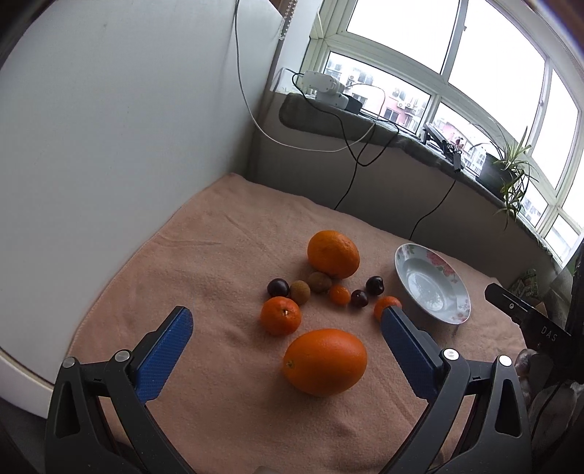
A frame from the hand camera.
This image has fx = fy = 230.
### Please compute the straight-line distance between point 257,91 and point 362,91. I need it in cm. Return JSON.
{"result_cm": 92.5}

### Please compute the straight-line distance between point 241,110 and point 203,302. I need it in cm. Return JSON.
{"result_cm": 36.6}

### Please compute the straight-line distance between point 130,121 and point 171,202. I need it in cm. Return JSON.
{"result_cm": 14.9}

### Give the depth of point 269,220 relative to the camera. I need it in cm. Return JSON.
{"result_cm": 36.6}

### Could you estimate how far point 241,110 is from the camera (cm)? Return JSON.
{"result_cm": 38.6}

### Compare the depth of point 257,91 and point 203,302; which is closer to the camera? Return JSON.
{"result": "point 203,302"}

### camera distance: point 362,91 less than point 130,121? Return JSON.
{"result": false}

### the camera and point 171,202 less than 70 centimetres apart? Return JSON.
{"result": true}

